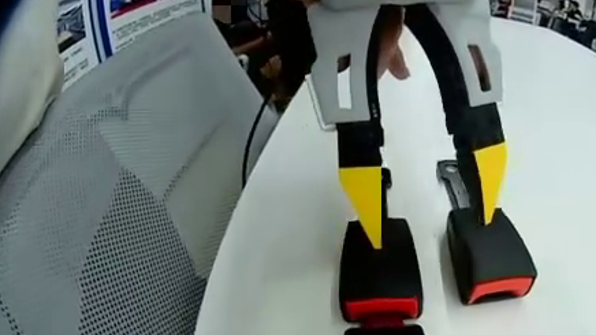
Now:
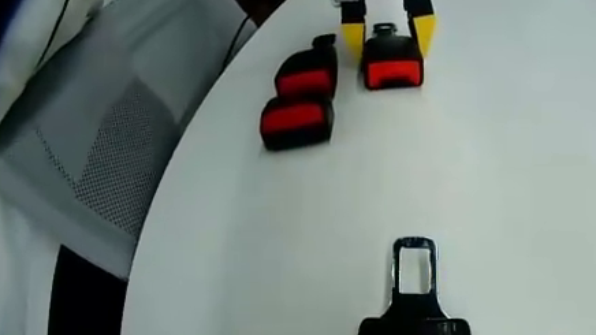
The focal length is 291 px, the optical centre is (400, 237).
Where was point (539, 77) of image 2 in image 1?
out of view
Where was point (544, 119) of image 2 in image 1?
out of view
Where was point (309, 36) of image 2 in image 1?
hidden
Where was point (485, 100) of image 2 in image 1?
[582, 304]
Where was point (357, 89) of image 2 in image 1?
[445, 289]
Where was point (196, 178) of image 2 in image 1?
out of view
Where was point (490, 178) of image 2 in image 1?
out of view
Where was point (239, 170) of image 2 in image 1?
out of view
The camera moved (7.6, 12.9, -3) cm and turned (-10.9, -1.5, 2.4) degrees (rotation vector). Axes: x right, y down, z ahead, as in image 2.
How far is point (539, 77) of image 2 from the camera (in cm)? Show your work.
Match in image 1: out of view, so can't triangulate
Depth ≈ 25.6 cm
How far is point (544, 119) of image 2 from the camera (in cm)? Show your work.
Match in image 1: out of view, so can't triangulate
Depth ≈ 21.6 cm
